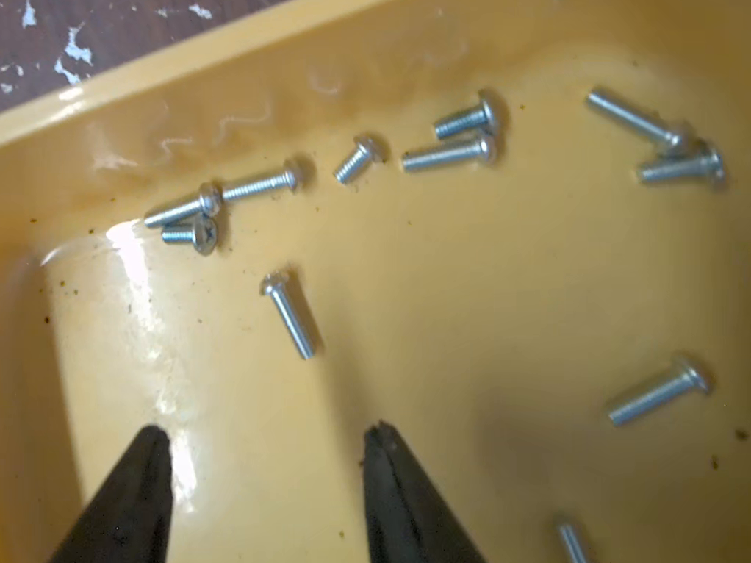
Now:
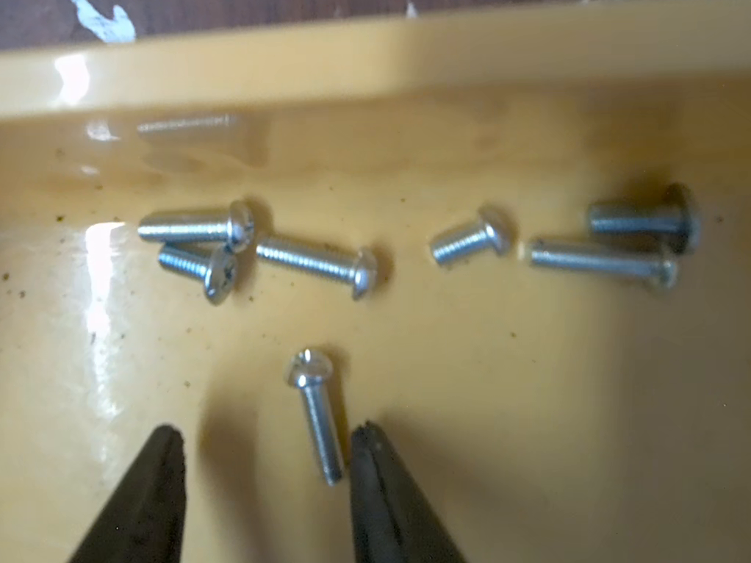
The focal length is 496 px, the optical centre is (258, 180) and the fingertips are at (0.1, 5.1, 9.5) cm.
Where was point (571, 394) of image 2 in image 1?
[453, 252]
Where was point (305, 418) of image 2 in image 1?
[280, 317]
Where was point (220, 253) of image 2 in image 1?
[199, 219]
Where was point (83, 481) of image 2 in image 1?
[142, 414]
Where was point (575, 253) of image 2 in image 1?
[431, 154]
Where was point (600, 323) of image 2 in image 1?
[462, 198]
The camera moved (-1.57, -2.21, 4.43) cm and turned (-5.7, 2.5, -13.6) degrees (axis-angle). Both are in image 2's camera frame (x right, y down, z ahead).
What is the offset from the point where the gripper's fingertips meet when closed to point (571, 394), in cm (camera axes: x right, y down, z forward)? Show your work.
Match in image 1: (453, 252)
Lens distortion: small
Corrected for the turn = (453, 252) rotated by (5.7, -2.5, 13.6) degrees = (410, 242)
Shift in x = 410 − 571 = -161 px
Pixels from centre = 410 − 258 = 152 px
Depth = (focal length × move right − pixels from centre × move ahead) / shift = (496 × (-1.57) − 152 × 4.43) / (-161) = (-778.72 − 673.36) / (-161) = -1452.08 / (-161) = 9.0 cm
Right of the camera ≈ 5.7 cm
Down from the camera ≈ 3.6 cm
From the fingertips = (right, down, depth) − fingertips = (5.7, 3.6, 9.0) − (0.1, 5.1, 9.5) = (5.6, -1.5, -0.5) cm
Between the fingers? no
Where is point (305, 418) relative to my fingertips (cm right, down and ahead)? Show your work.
Match in image 1: (280, 317)
Lens distortion: small
Corrected for the turn = (280, 317) rotated by (5.7, -2.5, 13.6) degrees = (232, 264)
Shift in y = 264 − 418 = -154 px
Pixels from centre = 264 − 180 = 84 px
Depth = (focal length × move down − pixels from centre × move ahead) / shift = (496 × (-2.21) − 84 × 4.43) / (-154) = (-1096.16 − 372.12) / (-154) = -1468.28 / (-154) = 9.5 cm
Right of the camera ≈ 0.9 cm
Down from the camera ≈ 4.3 cm
From the fingertips = (right, down, depth) − fingertips = (0.9, 4.3, 9.5) − (0.1, 5.1, 9.5) = (0.8, -0.8, 0.0) cm
Between the fingers? yes
